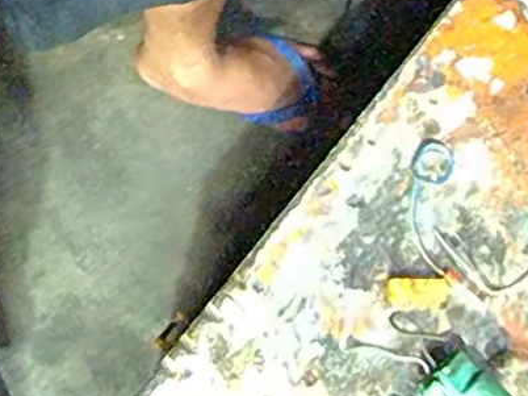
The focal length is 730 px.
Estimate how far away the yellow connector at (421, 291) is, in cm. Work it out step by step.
Edges: (384, 293), (450, 293)
Actual size ≈ 2.6 cm
Apparent size = 450 − 384 = 66 px
Distance from the camera = focal length × actual size ÷ apparent size = 730 × 2.6 ÷ 66 = 28.8 cm
